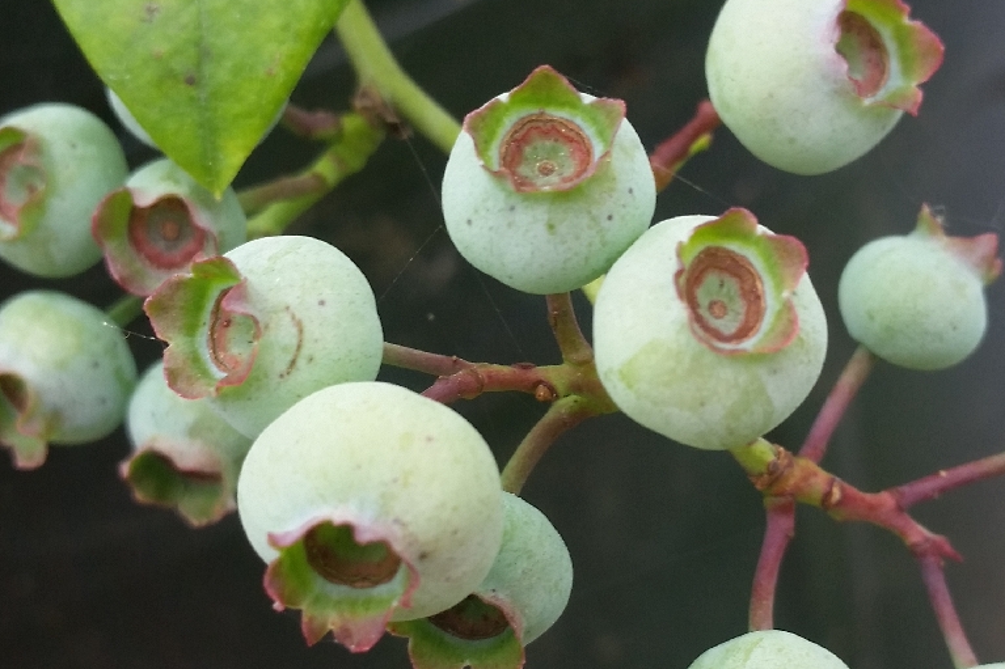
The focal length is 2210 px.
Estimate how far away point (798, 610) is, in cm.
17.1
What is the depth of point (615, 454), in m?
0.163
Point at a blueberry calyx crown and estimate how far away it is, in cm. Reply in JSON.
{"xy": [544, 134], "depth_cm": 10.4}
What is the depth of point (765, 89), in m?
0.114
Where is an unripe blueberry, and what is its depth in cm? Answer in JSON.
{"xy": [370, 509], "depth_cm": 9.4}
